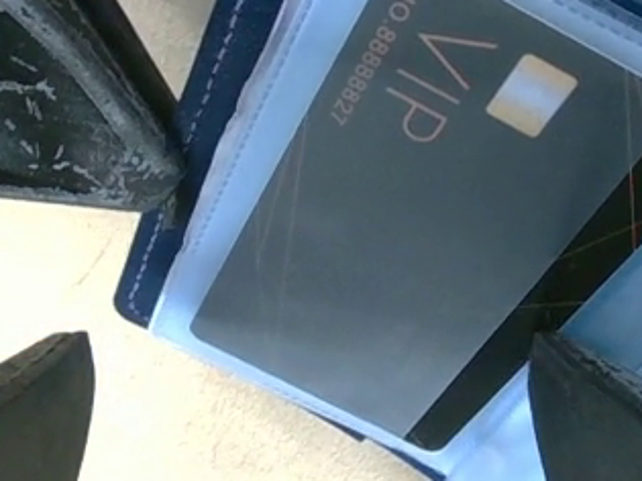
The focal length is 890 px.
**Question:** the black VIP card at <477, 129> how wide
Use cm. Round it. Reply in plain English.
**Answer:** Something like 4 cm.

